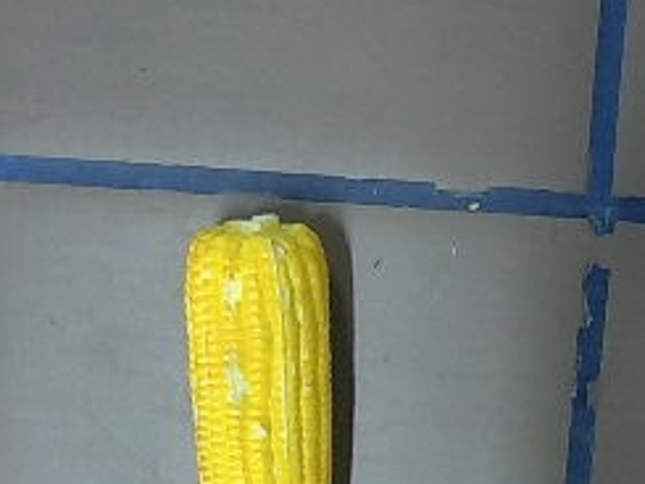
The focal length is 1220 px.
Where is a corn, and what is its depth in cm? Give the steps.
Position in the image: (259, 361)
Opposite edges: (198, 458), (329, 454)
Size in the image = √((329 - 198)² + (458 - 454)²) = 131 px
Actual size ≈ 4.7 cm
Distance = focal length × actual size / size in the image = 1220 × 4.7 / 131 = 43.8 cm
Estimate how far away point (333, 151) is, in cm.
45.6
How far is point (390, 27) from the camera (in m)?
0.446
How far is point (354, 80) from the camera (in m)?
0.451
